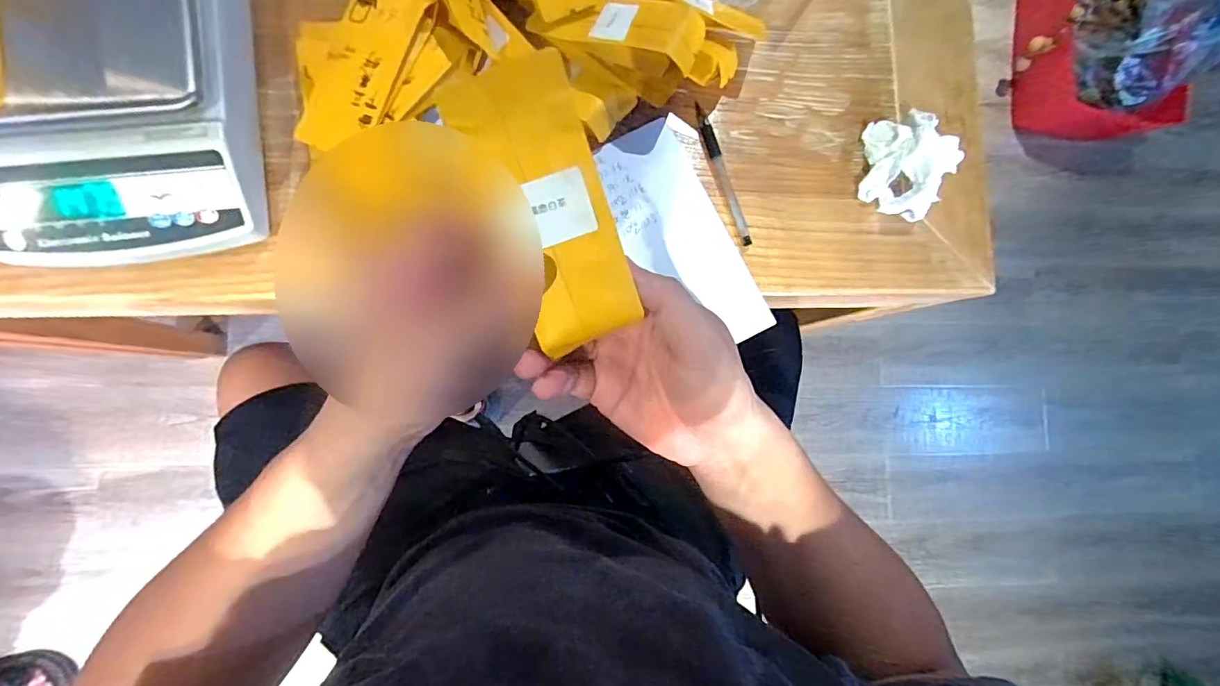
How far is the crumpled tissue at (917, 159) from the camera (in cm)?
48.7
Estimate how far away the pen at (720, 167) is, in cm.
47.6
